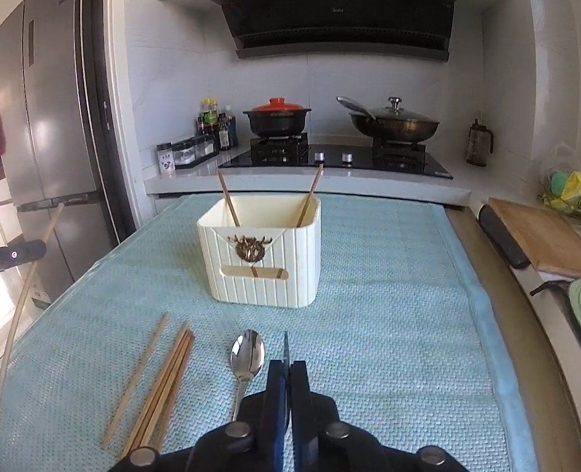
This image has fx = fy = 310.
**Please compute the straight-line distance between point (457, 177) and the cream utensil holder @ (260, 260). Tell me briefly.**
Straight-line distance, point (457, 177) to the cream utensil holder @ (260, 260): 76.7 cm.

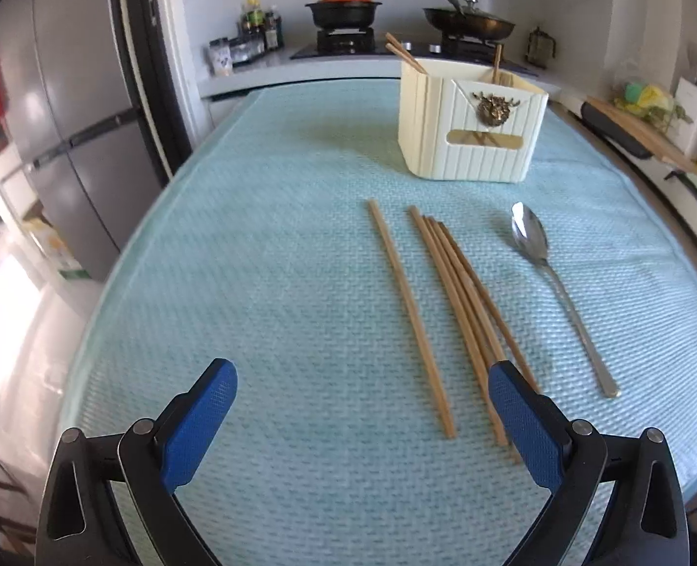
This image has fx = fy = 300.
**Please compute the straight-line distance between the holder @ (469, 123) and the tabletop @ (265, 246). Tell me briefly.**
Straight-line distance, the holder @ (469, 123) to the tabletop @ (265, 246): 24.1 cm.

